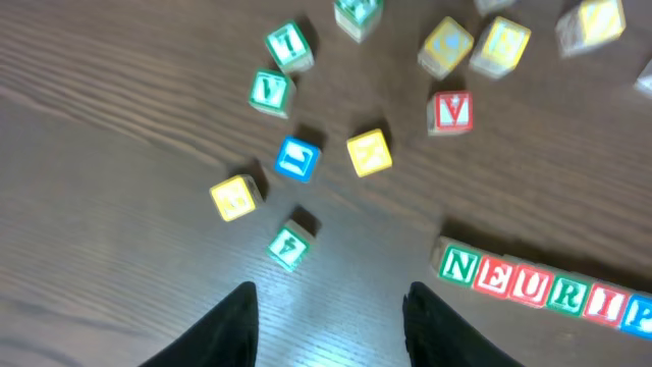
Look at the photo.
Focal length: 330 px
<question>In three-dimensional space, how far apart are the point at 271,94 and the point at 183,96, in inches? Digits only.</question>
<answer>3.8</answer>
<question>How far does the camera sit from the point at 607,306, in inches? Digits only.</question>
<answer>10.5</answer>
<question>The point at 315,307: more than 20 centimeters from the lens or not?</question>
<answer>Yes</answer>
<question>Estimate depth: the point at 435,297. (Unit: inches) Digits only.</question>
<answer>3.2</answer>
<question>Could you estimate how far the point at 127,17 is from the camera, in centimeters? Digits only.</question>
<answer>31.4</answer>
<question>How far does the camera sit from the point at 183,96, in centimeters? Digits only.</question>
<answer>31.3</answer>
